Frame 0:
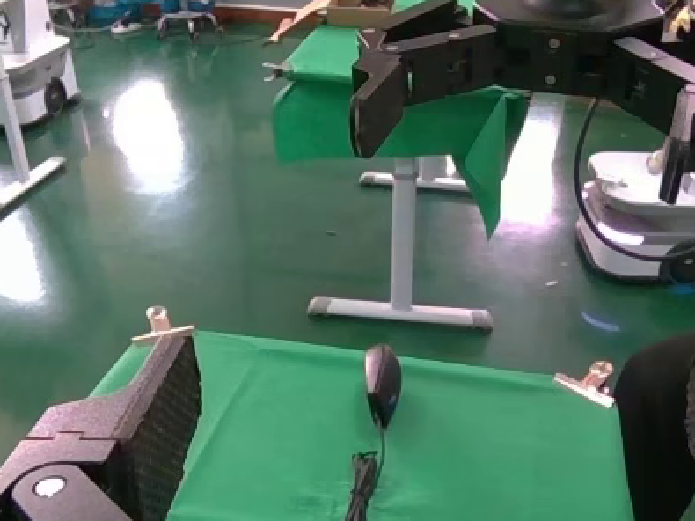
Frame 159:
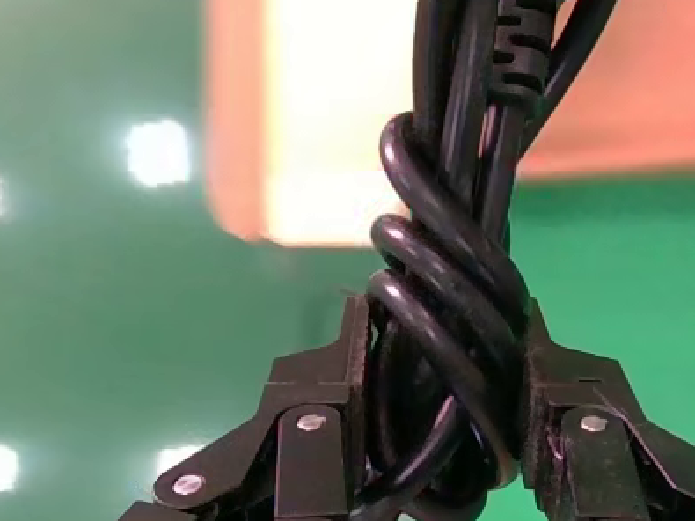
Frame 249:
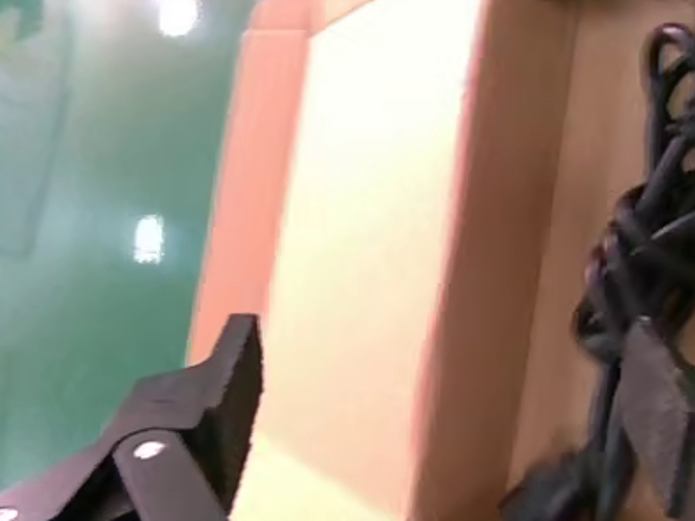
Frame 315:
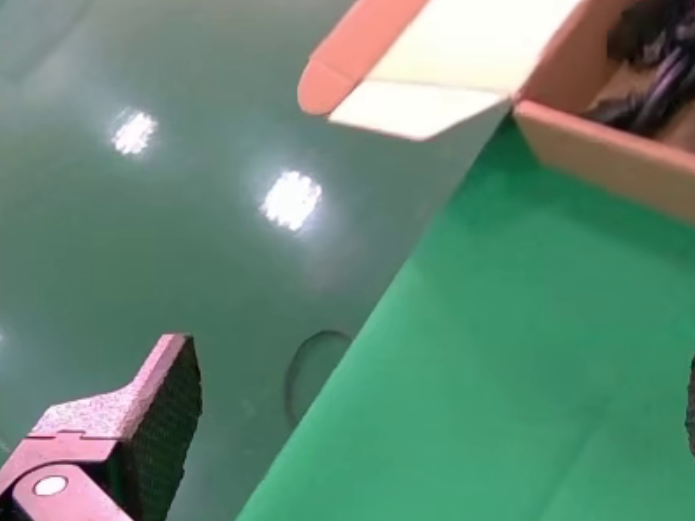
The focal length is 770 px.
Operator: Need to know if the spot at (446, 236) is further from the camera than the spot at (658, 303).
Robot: Yes.
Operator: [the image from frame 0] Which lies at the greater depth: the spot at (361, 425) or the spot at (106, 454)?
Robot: The spot at (361, 425), it's more distant.
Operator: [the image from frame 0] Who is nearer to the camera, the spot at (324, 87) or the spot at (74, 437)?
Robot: The spot at (74, 437) is closer.
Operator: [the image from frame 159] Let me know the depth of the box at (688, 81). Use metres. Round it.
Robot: 0.43 m, roughly.
